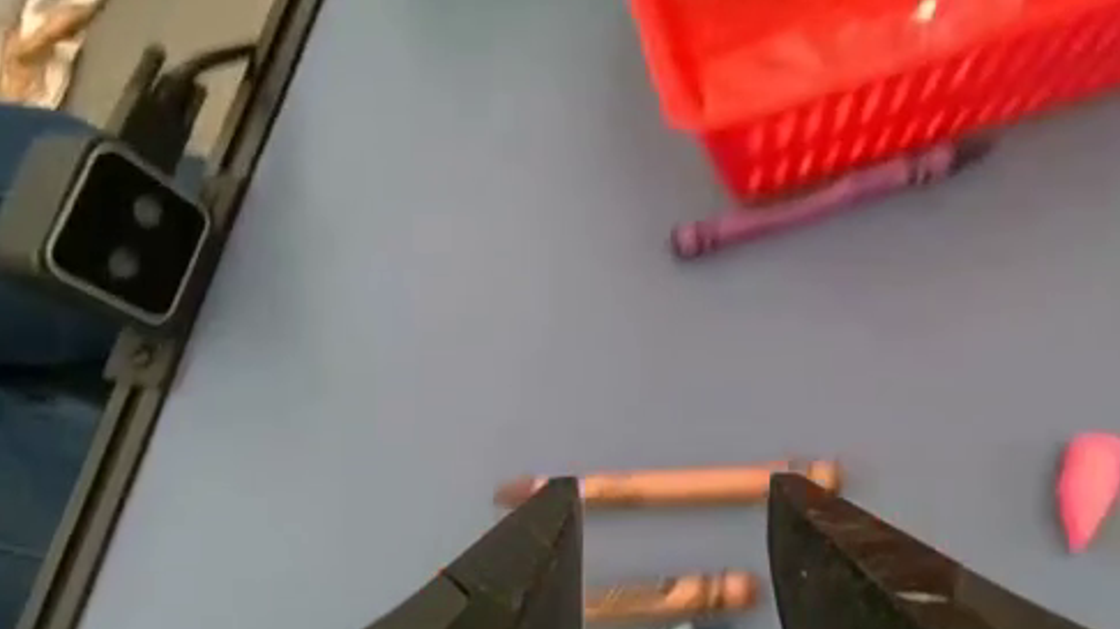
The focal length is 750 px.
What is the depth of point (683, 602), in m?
0.19
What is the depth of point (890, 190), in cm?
20.8
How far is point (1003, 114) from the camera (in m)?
0.20
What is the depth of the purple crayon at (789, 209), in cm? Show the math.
Physical span ≈ 9.3 cm
Opposite edges: (671, 246), (990, 147)
Span in pixels = √((990 - 671)² + (246 - 147)²) = 334 px
Distance from the camera = focal length · physical span / span in pixels = 750 · 9.3 / 334 = 20.9 cm
